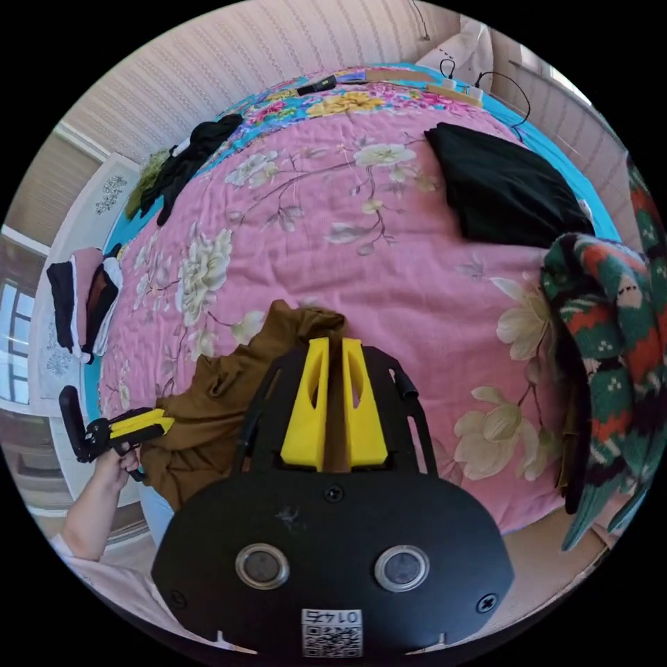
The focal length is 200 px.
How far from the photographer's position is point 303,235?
23.1 centimetres

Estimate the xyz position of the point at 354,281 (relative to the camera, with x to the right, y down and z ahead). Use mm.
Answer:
(21, -63, 203)

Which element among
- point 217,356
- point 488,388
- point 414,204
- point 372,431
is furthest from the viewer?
point 217,356

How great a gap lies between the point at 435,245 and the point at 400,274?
0.058m

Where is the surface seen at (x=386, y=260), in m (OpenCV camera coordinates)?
(0.055, -0.086, 0.197)

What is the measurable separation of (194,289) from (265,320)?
0.185 m

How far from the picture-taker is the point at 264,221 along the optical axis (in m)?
0.253

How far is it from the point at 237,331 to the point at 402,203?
264mm

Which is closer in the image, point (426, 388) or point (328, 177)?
point (426, 388)

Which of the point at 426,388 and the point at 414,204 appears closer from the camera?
the point at 426,388

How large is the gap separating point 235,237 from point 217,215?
10.4cm

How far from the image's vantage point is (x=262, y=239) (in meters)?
0.248

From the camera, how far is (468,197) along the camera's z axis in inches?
6.07

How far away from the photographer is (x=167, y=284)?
0.320 metres

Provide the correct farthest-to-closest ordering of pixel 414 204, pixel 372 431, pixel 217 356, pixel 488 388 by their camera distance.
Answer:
pixel 217 356 > pixel 414 204 > pixel 488 388 > pixel 372 431

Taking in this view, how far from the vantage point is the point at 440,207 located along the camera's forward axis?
190mm

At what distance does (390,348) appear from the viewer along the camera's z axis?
0.181 m

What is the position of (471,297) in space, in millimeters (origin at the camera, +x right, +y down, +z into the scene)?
(138, -44, 168)

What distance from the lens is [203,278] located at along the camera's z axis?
27.7 centimetres

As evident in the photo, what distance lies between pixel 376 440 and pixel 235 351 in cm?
20.4

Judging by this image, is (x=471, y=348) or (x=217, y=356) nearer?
(x=471, y=348)

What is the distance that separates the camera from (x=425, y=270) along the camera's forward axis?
0.185 meters

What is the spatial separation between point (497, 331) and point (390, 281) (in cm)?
12.3
